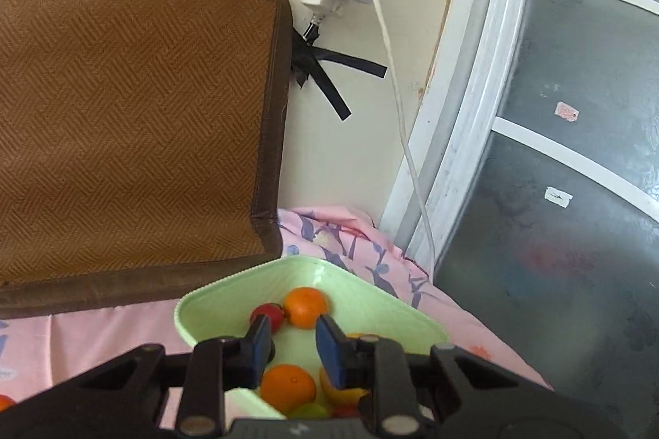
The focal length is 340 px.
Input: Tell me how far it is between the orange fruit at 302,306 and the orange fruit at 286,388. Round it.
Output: 10cm or so.
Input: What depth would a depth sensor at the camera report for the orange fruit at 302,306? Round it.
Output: The camera is 30cm from the orange fruit at 302,306.
